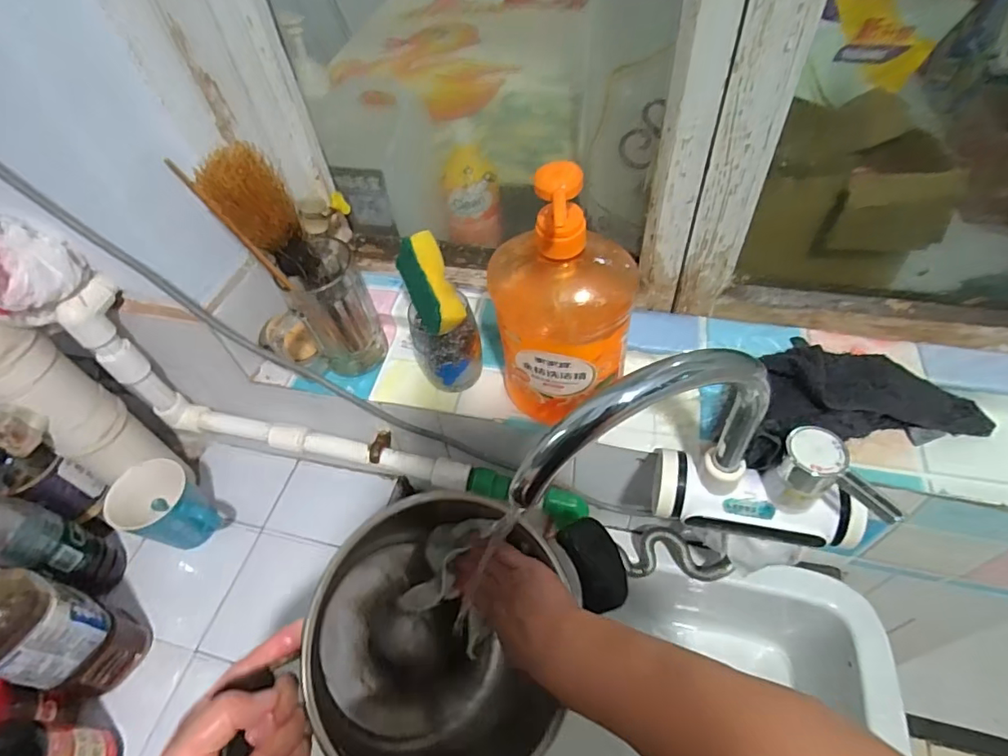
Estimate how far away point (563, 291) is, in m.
0.41
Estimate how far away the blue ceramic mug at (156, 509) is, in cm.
64.1
